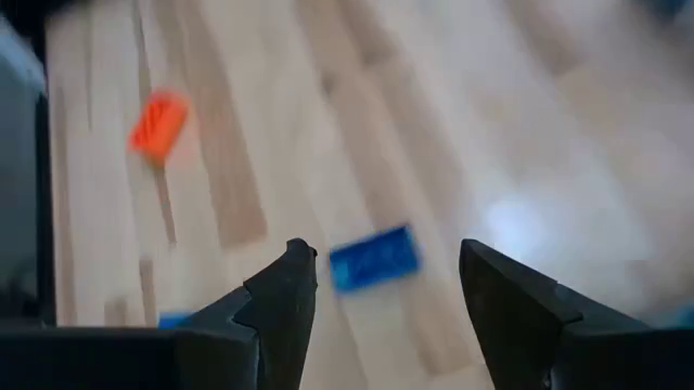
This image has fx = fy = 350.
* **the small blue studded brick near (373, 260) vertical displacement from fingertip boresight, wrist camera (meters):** 0.079 down
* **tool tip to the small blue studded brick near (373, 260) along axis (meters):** 0.132
